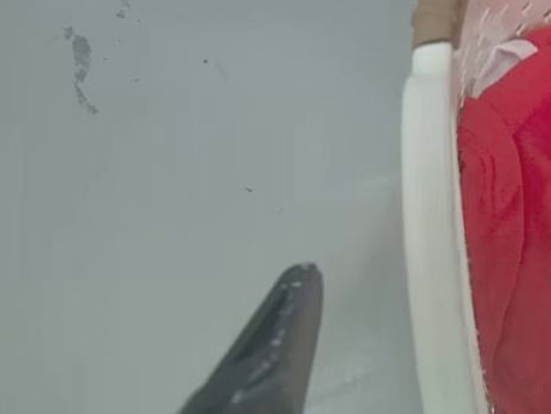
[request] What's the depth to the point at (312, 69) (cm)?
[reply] That's 31.1 cm.
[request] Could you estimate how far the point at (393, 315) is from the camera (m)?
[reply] Maybe 0.290 m.
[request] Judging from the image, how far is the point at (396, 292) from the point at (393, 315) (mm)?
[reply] Around 12 mm.
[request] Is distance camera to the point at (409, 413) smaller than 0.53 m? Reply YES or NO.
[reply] YES
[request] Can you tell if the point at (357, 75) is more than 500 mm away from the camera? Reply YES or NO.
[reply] NO
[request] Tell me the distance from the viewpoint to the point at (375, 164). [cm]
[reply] 29.9 cm from the camera.
